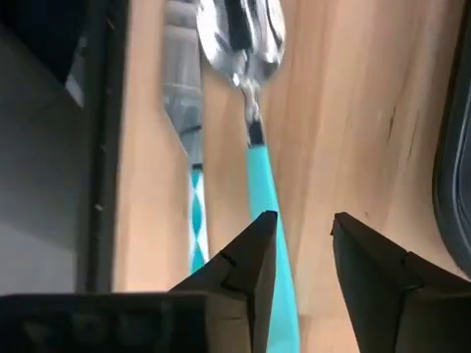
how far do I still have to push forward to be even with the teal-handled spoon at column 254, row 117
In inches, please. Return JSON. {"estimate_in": 2.6}
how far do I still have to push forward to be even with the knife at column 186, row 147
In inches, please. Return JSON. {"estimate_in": 2.4}
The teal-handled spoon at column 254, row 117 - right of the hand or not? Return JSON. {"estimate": false}
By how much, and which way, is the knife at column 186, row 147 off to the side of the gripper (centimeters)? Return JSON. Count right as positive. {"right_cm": -5.8}
